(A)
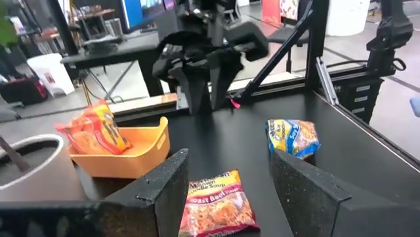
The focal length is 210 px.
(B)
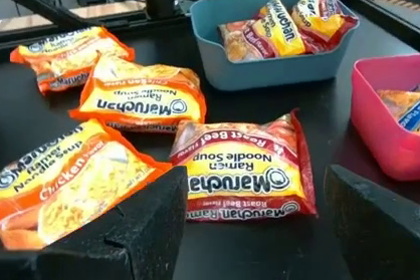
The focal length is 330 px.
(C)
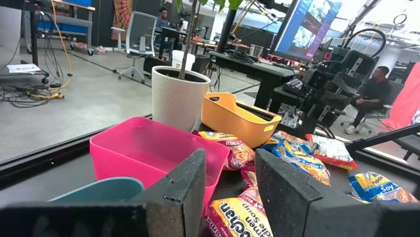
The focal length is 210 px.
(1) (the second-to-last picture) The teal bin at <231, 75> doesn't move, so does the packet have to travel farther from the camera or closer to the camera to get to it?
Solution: farther
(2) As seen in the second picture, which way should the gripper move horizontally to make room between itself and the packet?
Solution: right
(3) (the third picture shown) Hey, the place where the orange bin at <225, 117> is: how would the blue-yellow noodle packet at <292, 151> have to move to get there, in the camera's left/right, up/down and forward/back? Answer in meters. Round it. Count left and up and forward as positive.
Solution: (0.15, 0.08, 0.05)
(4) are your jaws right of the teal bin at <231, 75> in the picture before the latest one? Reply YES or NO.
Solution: YES.
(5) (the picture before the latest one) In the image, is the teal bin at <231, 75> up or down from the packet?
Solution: up
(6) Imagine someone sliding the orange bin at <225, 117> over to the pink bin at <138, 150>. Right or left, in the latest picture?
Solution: left
